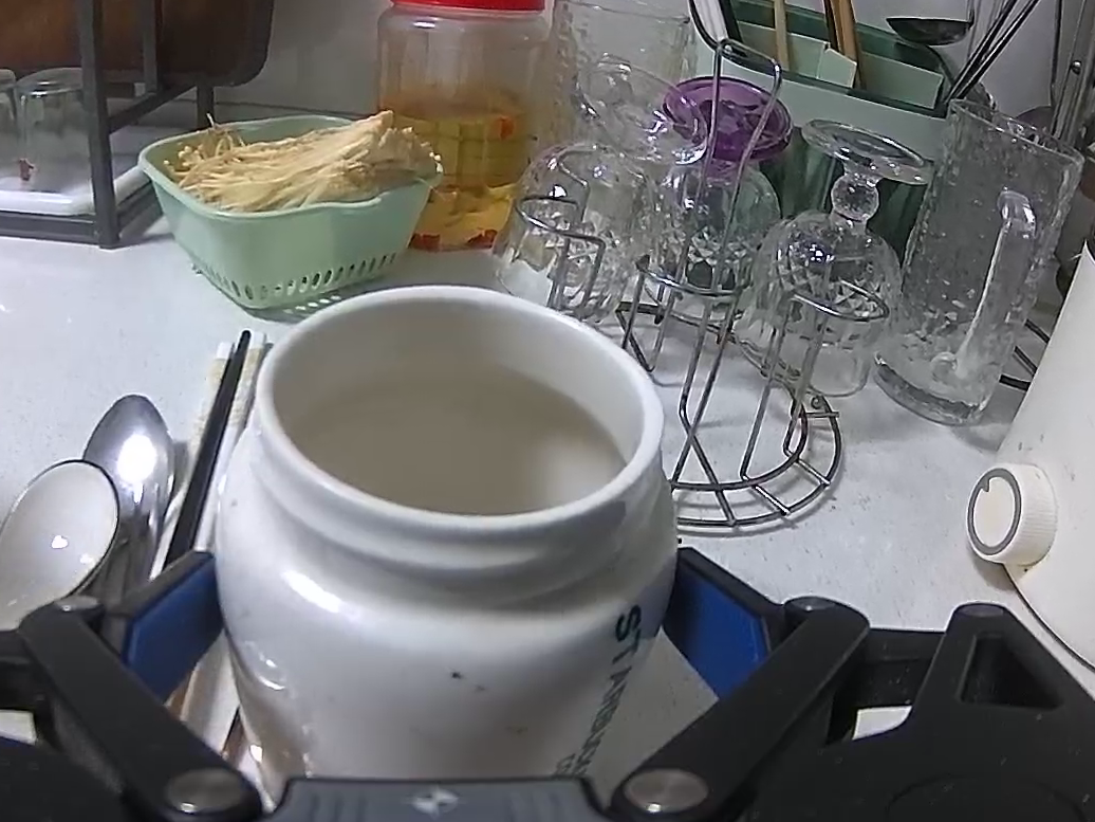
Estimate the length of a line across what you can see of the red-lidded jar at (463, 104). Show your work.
True size ≈ 8.9 cm
Edge pixels: (378, 104), (533, 104)
Apparent size = 533 - 378 = 155 px
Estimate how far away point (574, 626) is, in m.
0.091
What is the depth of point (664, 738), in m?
0.185
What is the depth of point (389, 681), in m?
0.088
